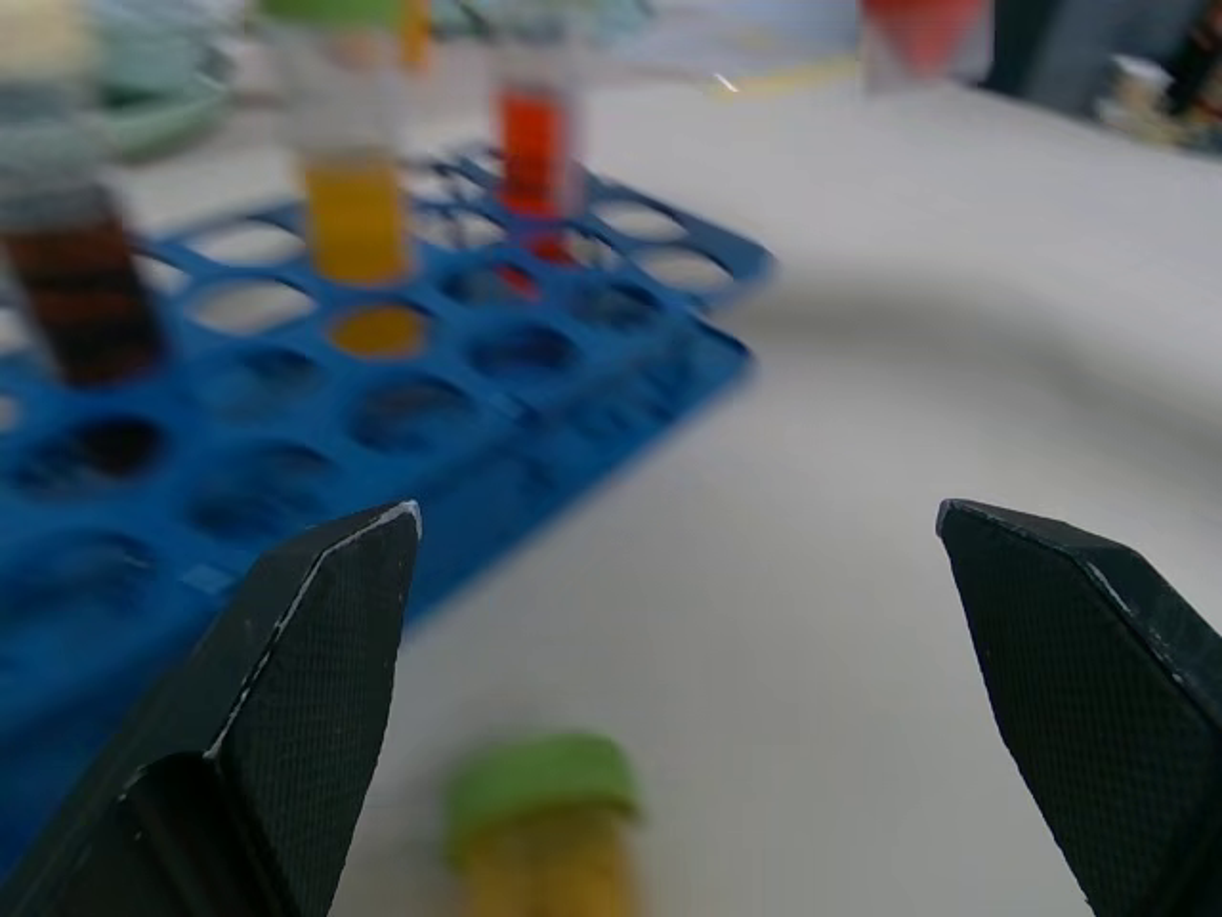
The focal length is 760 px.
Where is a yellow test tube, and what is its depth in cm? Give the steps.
Pixel: (541, 810)
Opposite edges: (449, 825), (627, 825)
Size in the image = 627 - 449 = 178 px
Real size: about 3.1 cm
Depth = focal length * real size / size in the image = 760 * 3.1 / 178 = 13.2 cm
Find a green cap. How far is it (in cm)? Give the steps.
Pixel: (516, 782)
Opposite edges: (447, 811), (629, 766)
Size in the image = sqrt((629 - 447)^2 + (811 - 766)^2) = 187 px
Real size: about 3.3 cm
Depth = focal length * real size / size in the image = 760 * 3.3 / 187 = 13.4 cm
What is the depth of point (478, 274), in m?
0.23
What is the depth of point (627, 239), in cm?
24.7
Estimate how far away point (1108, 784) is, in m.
0.07
